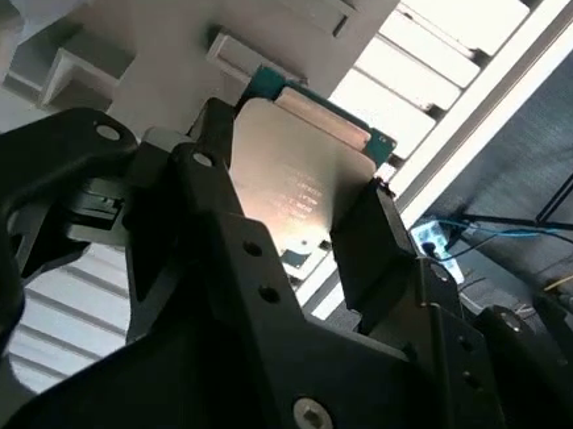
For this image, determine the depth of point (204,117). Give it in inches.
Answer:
Around 5.2 in
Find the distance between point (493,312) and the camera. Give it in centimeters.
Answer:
Around 11.5 cm
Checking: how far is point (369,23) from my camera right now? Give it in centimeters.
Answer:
Around 28.4 cm
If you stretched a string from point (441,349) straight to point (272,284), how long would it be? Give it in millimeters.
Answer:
Around 32 mm
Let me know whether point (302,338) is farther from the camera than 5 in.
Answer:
No
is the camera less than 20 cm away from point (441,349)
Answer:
Yes
